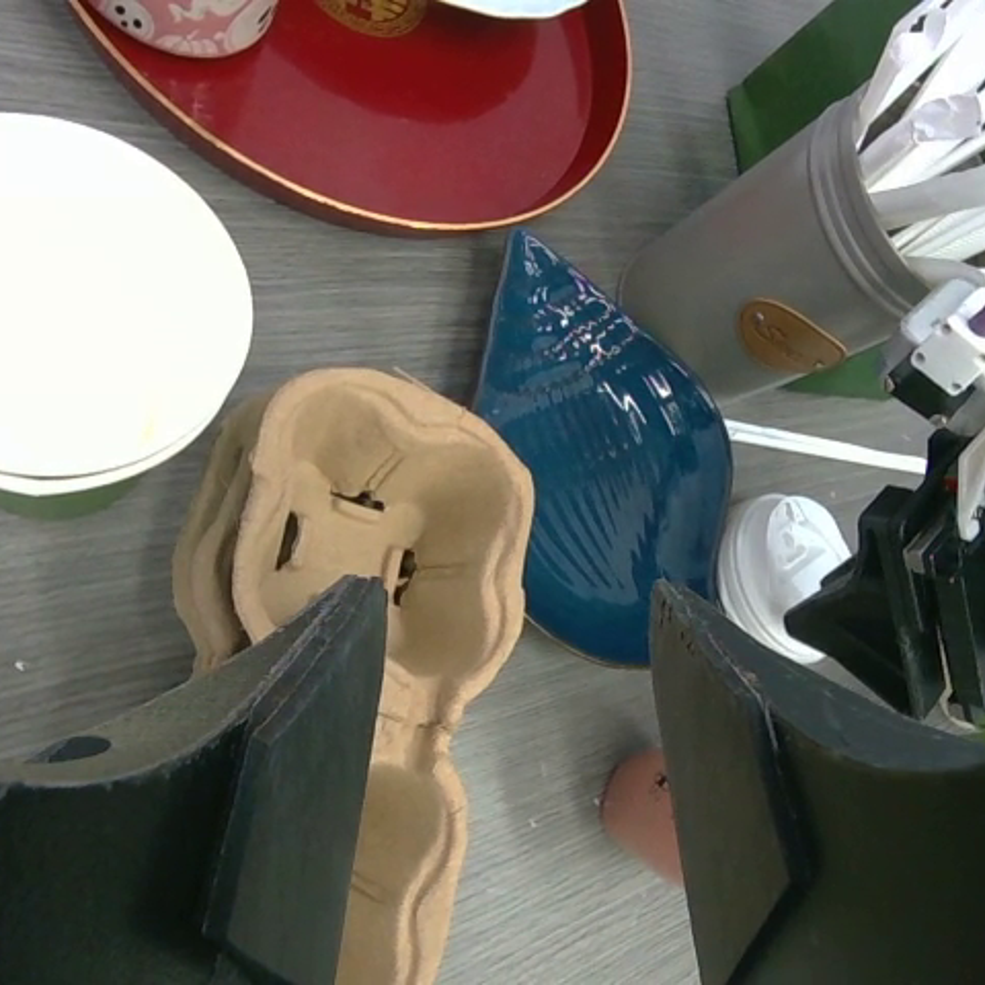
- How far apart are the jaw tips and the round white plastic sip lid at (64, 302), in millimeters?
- 124 mm
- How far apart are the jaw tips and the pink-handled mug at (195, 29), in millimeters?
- 298 mm
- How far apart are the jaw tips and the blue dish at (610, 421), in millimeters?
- 257 mm
